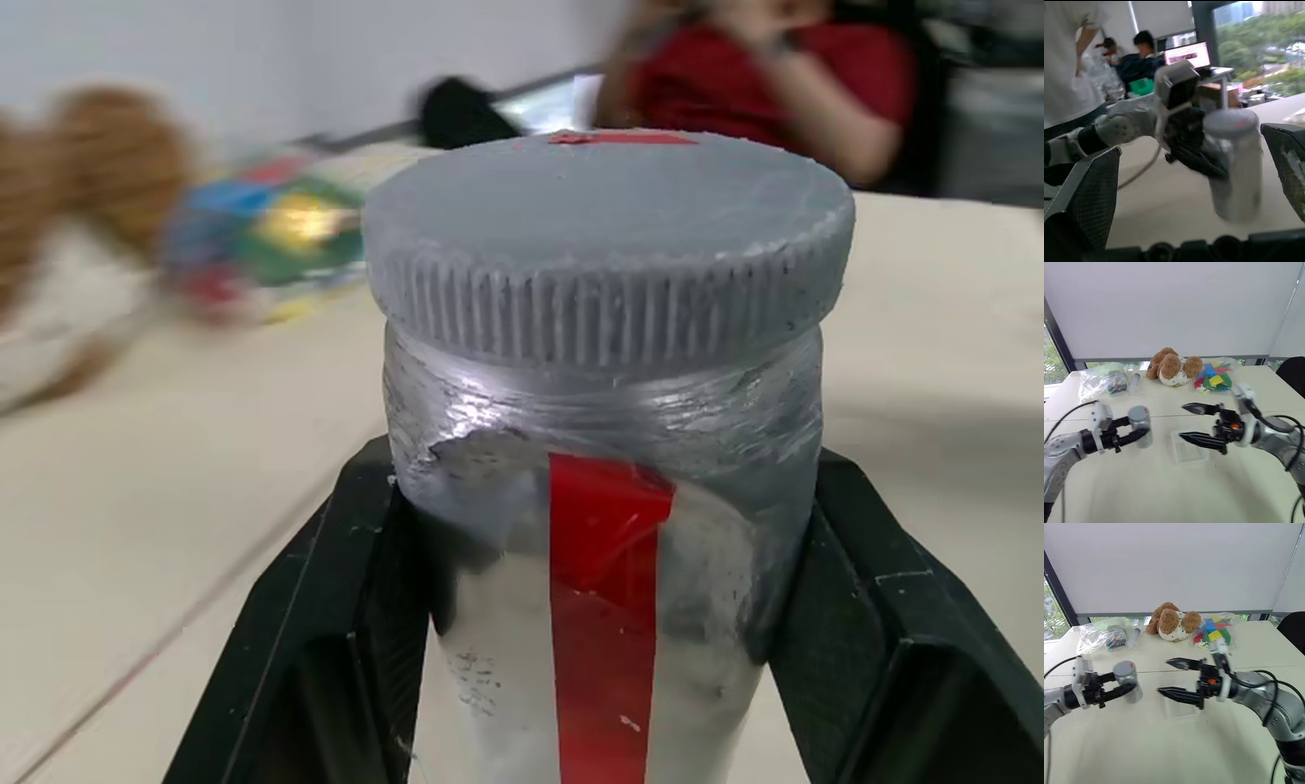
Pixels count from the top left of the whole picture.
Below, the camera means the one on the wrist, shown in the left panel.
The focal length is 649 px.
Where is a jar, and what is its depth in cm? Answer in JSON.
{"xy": [606, 621], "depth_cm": 6.6}
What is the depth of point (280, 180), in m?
0.429
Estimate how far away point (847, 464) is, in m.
0.075
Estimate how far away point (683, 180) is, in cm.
6.7
